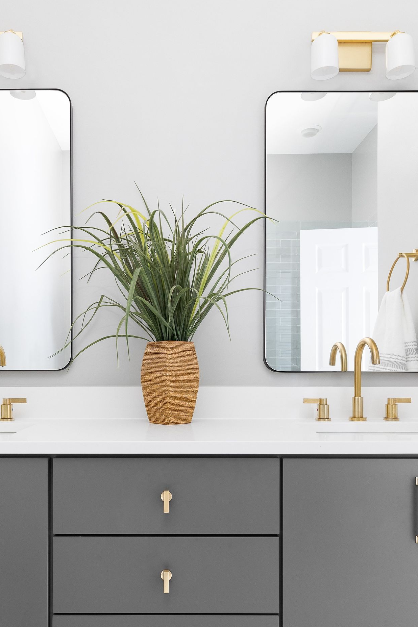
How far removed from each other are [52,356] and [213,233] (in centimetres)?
61

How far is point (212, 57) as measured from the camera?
5.74ft

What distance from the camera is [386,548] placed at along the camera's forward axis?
3.84 ft

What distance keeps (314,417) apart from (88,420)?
0.67m

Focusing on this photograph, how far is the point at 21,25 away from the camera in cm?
172

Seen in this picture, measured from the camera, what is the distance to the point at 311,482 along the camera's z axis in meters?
1.18

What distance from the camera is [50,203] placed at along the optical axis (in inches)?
66.0

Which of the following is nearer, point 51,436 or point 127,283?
point 51,436

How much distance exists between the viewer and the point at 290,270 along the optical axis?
171 centimetres

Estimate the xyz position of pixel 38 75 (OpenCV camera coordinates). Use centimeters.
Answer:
(-51, -71, 172)

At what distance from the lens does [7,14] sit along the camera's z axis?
1.72 m

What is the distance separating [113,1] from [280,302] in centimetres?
102

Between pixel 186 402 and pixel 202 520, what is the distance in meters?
0.40

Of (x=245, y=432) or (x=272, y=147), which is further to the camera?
(x=272, y=147)

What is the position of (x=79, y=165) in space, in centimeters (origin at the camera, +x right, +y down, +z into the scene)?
(-39, -44, 171)

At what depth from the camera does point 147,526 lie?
1135 mm

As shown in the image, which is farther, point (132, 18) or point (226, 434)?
point (132, 18)

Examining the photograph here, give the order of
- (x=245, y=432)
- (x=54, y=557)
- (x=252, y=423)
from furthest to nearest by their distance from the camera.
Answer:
(x=252, y=423) > (x=245, y=432) > (x=54, y=557)

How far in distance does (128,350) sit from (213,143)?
669mm

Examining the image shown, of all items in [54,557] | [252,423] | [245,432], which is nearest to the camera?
[54,557]

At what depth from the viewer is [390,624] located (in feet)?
3.77

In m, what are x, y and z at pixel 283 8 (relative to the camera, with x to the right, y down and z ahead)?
(0.21, -0.89, 1.78)

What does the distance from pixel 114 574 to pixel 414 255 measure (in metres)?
1.25
